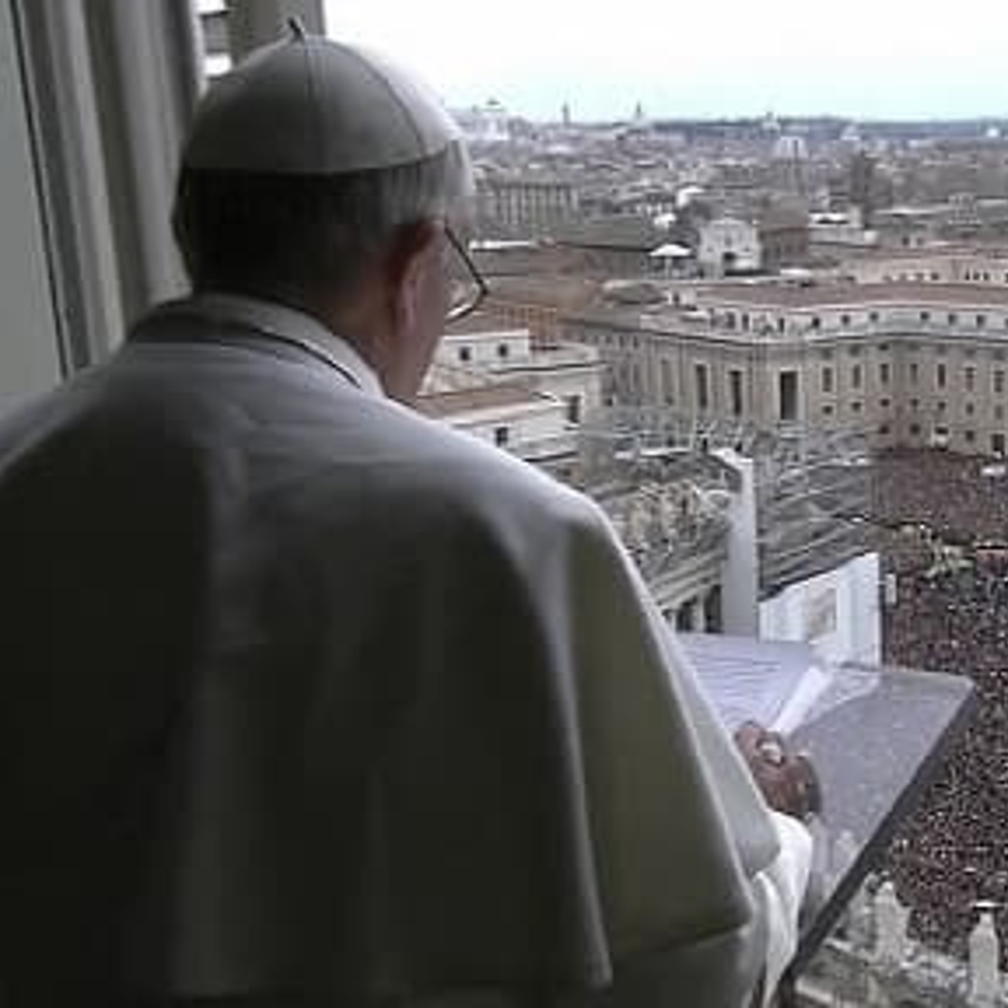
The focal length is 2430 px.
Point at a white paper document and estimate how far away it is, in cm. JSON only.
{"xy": [757, 680], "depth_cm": 337.0}
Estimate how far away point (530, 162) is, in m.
3.72
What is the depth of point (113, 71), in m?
3.53
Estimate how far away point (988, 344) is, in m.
3.46
